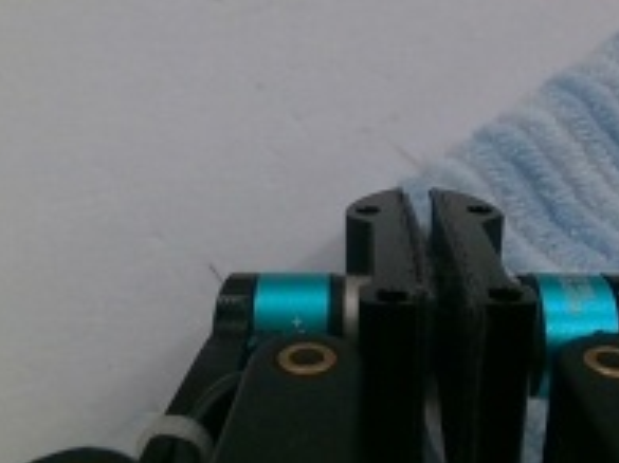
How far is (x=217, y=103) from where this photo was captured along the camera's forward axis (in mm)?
140

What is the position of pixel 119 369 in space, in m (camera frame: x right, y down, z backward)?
(-0.030, 0.022, -0.110)

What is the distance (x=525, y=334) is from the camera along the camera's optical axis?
0.07 m

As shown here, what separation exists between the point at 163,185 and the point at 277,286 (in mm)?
53

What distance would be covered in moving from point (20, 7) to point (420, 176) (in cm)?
9.9

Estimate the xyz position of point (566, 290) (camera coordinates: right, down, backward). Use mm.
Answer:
(30, 7, -80)

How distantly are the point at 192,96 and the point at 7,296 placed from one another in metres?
0.05

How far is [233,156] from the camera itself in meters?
0.13

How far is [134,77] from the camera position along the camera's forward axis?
5.64 inches

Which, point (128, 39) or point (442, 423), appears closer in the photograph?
point (442, 423)

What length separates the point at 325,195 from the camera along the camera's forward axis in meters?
0.13

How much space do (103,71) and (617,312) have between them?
111mm

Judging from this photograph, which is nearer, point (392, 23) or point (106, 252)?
point (106, 252)

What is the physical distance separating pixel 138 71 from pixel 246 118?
1.03 inches

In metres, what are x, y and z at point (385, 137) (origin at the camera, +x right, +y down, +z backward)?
(0.015, -0.019, -0.136)

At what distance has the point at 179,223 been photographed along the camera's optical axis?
0.12 m

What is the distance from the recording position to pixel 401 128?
13.7 cm

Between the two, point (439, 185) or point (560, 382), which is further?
point (439, 185)

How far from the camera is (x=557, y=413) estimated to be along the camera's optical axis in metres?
0.07

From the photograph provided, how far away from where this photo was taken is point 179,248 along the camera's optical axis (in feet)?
0.40

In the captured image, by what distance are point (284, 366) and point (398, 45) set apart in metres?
0.10

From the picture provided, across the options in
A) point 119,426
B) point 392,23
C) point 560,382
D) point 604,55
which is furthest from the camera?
point 392,23

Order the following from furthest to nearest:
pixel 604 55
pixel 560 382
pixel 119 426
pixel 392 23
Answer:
pixel 392 23, pixel 604 55, pixel 119 426, pixel 560 382
